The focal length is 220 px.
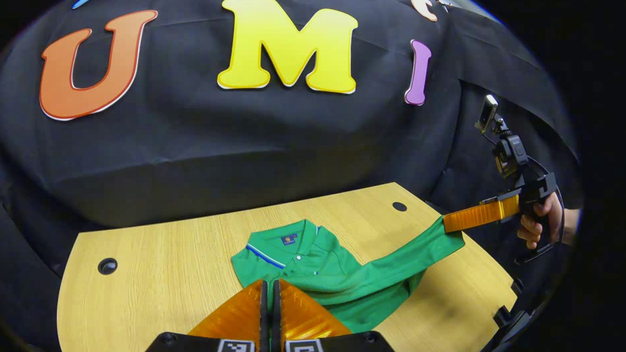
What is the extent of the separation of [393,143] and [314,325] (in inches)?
26.94

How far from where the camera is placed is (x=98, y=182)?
29.4 centimetres

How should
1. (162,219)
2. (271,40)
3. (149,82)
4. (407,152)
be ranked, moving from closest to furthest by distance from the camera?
(149,82) < (271,40) < (162,219) < (407,152)

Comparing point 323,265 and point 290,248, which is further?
point 290,248

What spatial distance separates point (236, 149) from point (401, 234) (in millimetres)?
477

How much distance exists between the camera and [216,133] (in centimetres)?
40.8

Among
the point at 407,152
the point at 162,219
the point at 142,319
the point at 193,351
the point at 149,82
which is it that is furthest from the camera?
the point at 407,152

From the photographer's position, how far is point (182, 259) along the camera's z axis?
0.342 metres

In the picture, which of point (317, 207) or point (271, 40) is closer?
point (271, 40)

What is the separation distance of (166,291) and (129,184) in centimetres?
28.3

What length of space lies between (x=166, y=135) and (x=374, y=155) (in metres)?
0.577

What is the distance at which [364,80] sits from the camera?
512mm

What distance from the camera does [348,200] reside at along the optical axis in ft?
2.120

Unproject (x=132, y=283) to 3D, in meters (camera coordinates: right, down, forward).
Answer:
(-0.338, 0.231, 0.243)

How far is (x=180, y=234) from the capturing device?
0.405 meters

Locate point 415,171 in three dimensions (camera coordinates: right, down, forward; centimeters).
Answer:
(43.7, -3.1, 82.4)

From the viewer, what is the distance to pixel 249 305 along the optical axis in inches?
3.65

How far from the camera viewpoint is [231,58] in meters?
0.350

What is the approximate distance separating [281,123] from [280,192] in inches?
8.23

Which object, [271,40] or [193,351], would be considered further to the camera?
[271,40]

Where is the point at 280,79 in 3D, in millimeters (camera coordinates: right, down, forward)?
(-60, -242, 419)

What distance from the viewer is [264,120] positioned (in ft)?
1.464

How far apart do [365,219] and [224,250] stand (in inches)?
14.77
